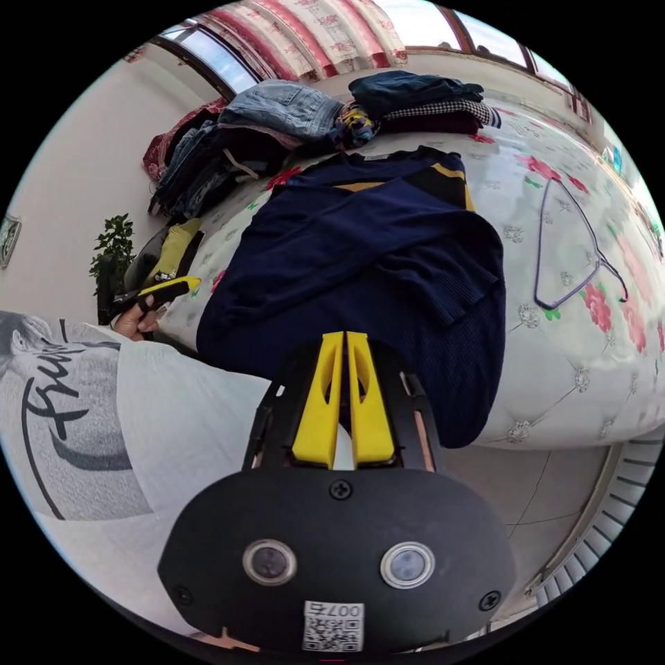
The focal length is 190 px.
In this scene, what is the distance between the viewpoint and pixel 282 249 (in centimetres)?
37.8

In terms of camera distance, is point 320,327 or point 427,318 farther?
point 320,327

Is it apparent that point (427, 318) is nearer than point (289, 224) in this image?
Yes

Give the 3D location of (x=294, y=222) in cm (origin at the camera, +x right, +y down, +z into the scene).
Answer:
(-9.1, -26.7, 39.7)

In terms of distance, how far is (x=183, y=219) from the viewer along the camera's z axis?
77.4cm

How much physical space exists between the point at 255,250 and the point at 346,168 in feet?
1.126

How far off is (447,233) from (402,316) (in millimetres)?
153

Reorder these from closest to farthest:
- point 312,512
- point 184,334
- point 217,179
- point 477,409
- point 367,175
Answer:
point 312,512 < point 477,409 < point 367,175 < point 184,334 < point 217,179

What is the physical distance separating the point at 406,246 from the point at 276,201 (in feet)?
1.396

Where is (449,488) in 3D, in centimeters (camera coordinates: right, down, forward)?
(3.4, 4.4, 4.0)

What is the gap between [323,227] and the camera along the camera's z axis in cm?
34.4

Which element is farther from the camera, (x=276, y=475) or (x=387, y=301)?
(x=387, y=301)

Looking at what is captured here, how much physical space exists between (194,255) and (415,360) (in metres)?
0.874

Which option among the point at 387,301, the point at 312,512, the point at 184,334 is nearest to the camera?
the point at 312,512

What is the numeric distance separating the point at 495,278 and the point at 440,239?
0.101 meters

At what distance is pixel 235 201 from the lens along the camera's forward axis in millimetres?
668

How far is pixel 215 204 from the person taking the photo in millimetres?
762

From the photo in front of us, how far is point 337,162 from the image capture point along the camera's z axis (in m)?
0.447

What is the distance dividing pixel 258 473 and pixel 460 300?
0.269m

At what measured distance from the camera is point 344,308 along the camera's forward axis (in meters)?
0.285

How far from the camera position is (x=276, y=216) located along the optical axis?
1.408 feet

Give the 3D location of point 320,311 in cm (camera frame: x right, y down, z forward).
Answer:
(-2.0, -4.1, 30.0)

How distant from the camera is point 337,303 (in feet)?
0.961
